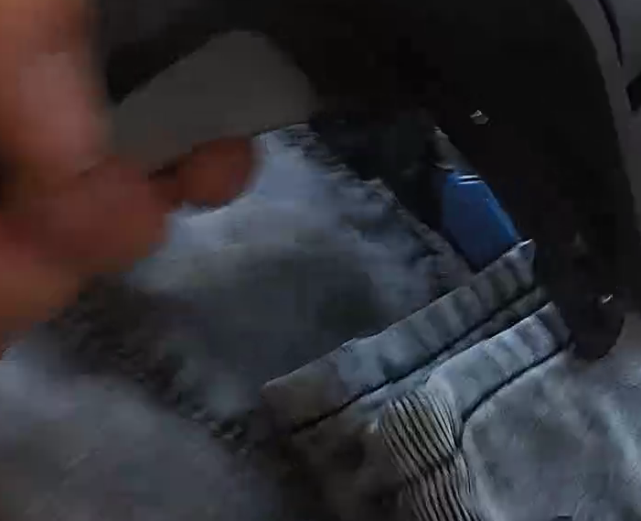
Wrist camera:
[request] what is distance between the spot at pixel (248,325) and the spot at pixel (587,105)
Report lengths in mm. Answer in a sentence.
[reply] The segment joining the spot at pixel (248,325) and the spot at pixel (587,105) has a length of 104 mm.
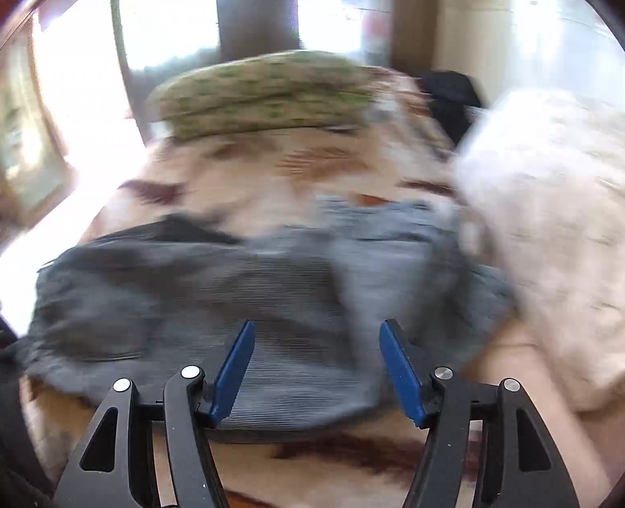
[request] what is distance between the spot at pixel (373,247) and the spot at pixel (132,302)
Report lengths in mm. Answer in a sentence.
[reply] The segment joining the spot at pixel (373,247) and the spot at pixel (132,302) has a length of 247 mm.
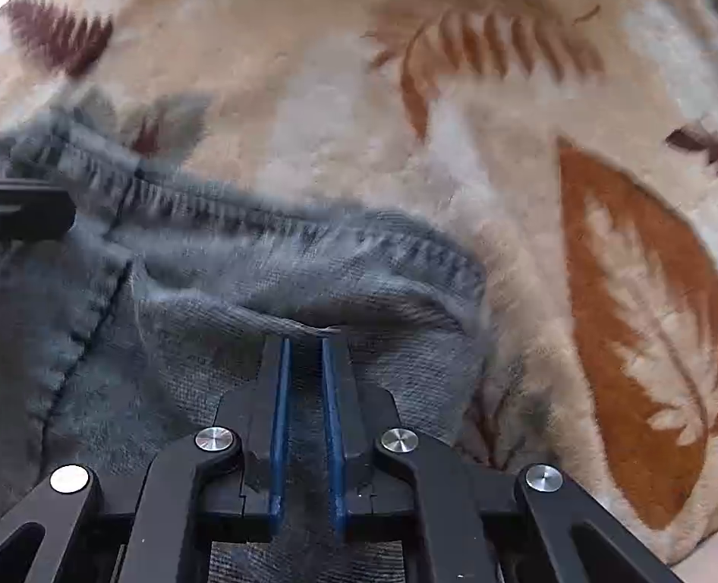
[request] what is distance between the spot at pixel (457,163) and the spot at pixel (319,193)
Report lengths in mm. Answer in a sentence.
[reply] The segment joining the spot at pixel (457,163) and the spot at pixel (319,193) has a length of 61 mm.
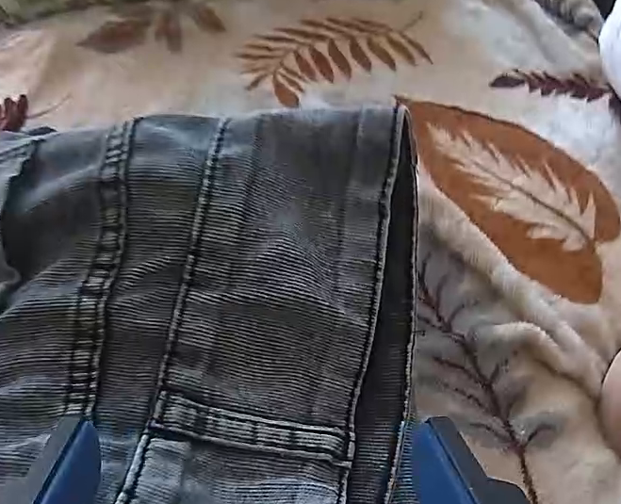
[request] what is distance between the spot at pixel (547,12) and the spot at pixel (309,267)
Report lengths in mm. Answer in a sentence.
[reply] The segment joining the spot at pixel (547,12) and the spot at pixel (309,267) has a length of 383 mm.
